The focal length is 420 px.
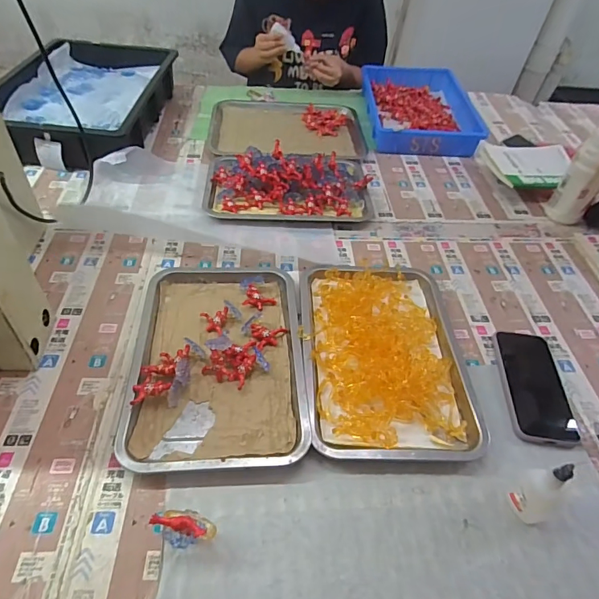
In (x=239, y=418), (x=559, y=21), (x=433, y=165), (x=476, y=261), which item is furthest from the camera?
(x=559, y=21)

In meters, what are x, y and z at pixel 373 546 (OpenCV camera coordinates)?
(0.073, 0.246, 0.414)

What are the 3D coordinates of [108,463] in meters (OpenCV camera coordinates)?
(-0.206, 0.178, 0.443)

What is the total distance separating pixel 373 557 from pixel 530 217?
703mm

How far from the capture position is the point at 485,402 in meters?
0.533

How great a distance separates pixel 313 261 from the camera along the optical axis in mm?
700

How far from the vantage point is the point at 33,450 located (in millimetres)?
444

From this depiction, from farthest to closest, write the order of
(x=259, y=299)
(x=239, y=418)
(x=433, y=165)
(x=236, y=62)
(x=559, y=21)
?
(x=559, y=21), (x=236, y=62), (x=433, y=165), (x=259, y=299), (x=239, y=418)

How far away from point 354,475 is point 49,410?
1.172 feet

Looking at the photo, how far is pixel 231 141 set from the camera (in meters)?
0.971

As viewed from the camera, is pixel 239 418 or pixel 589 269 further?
pixel 589 269

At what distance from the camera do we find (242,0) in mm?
1171

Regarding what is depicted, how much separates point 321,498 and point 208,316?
11.05 inches

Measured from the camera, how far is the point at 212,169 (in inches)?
33.17

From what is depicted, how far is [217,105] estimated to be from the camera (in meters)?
1.067

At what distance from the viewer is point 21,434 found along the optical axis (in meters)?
0.455

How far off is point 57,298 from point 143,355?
185 millimetres

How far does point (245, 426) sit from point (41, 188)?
62.1cm

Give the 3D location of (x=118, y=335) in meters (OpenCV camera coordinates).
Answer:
(-0.248, 0.050, 0.562)

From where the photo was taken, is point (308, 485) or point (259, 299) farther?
point (259, 299)

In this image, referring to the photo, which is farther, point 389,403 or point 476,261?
point 476,261

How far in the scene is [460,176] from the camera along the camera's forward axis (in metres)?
0.935

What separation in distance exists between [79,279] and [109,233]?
115mm
